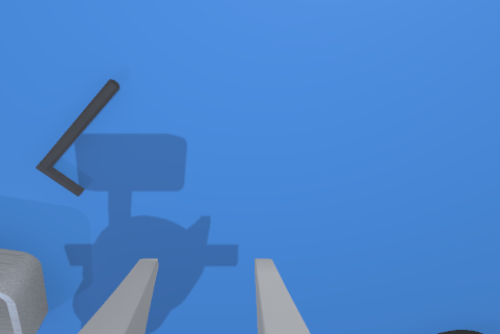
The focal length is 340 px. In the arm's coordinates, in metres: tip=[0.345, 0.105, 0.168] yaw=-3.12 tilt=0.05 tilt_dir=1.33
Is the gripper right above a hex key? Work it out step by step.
Hex key: pixel (72, 136)
Going straight down, the gripper lands at: (220, 140)
Offset right in the image ≈ -0.090 m
Offset up in the image ≈ 0.004 m
Image right, in the arm's axes = (cos(yaw), sin(yaw)) = (cos(-3.12), sin(-3.12)) = (-1.000, -0.022)
Image up, in the arm's axes = (-sin(yaw), cos(yaw)) = (0.022, -1.000)
Move = offset right × image right + offset up × image up = -0.090 × (-1.000, -0.022) + 0.004 × (0.022, -1.000) = (0.090, -0.002) m
New position = tip + move = (0.345, 0.105) + (0.090, -0.002) = (0.435, 0.103) m
Distance to move = √(0.090² + (-0.002)²) = 0.090 m
Lined up (within 0.02 m)? 0.090 ≥ 0.02, so no
